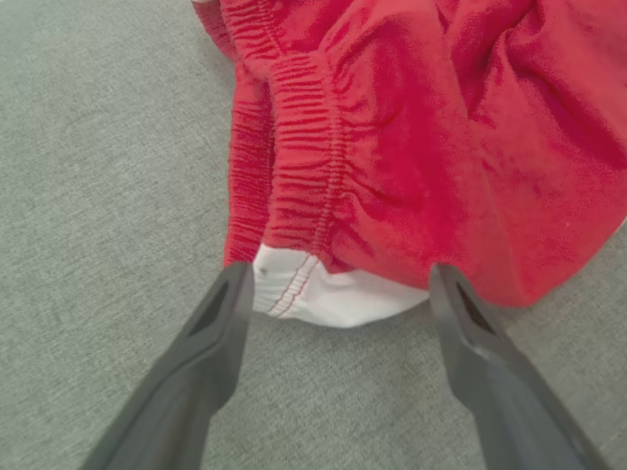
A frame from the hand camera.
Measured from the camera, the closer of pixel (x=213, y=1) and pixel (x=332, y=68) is pixel (x=332, y=68).
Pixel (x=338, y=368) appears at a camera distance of 13.4 cm.
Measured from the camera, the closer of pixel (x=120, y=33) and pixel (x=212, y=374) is pixel (x=212, y=374).
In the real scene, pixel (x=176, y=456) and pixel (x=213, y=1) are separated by 17.6 cm, point to point.
